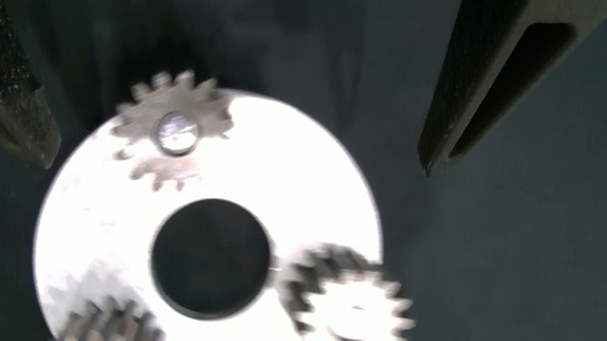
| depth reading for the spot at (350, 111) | 20 cm |
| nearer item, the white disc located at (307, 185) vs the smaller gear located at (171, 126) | the smaller gear |
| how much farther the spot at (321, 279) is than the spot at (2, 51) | 8 cm |
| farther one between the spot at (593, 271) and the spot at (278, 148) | the spot at (593, 271) |
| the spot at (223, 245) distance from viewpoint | 20 cm |
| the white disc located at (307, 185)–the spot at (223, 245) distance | 4 cm |
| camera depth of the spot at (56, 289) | 18 cm |
